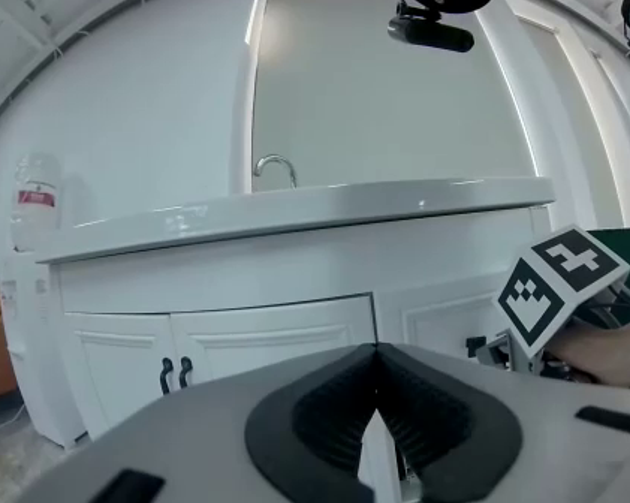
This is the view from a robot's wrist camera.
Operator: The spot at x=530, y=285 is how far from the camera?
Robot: Approximately 11.5 cm.
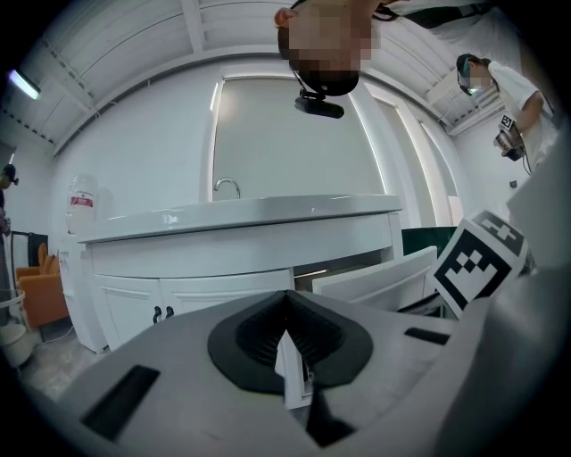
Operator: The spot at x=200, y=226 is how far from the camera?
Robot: Approximately 22.3 cm.
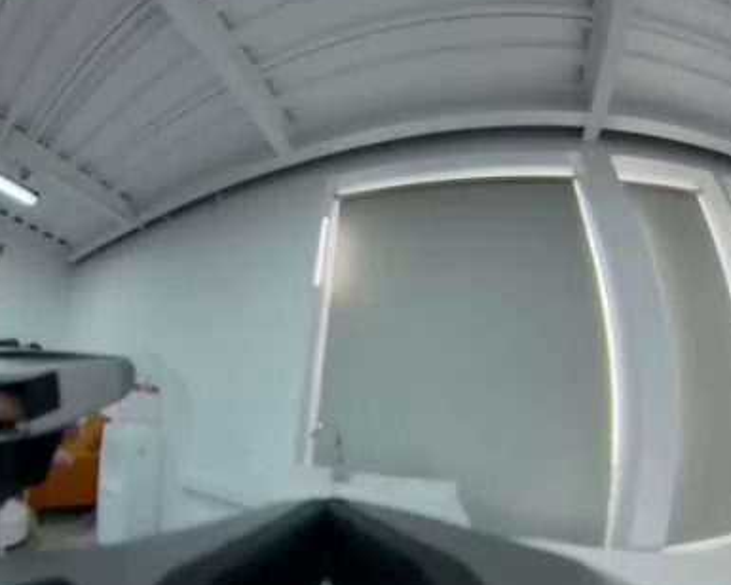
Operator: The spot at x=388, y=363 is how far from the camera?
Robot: Approximately 147.2 cm.
